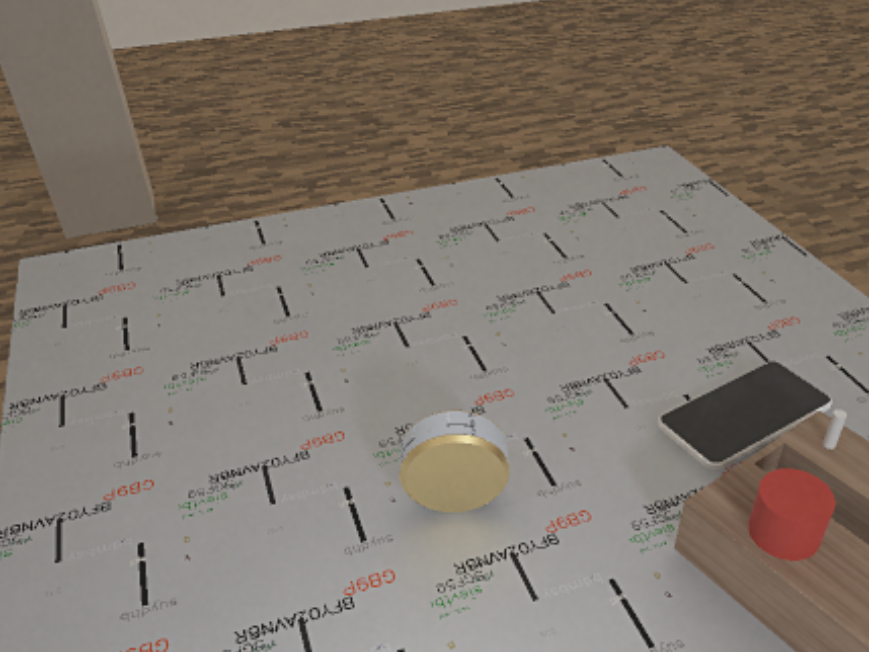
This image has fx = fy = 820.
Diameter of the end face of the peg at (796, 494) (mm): 49
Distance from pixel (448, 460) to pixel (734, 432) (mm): 265
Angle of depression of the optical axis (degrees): 36
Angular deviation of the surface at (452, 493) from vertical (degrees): 0
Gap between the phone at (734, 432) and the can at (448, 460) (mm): 155
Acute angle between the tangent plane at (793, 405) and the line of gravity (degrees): 90
